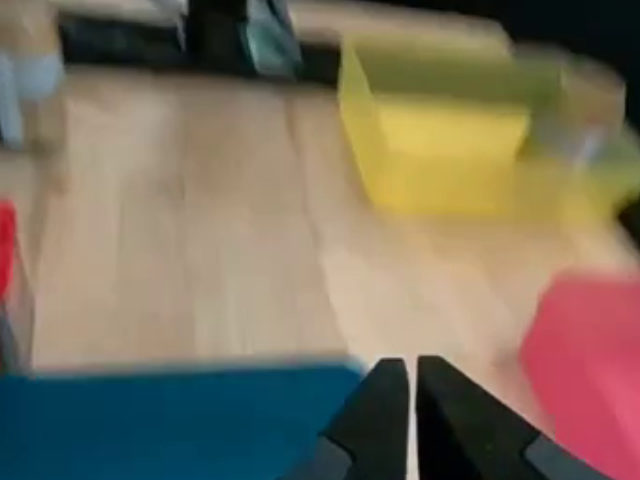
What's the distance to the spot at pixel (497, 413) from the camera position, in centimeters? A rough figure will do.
That's 8 centimeters.
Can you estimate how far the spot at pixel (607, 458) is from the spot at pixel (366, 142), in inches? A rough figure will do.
I get 12 inches.
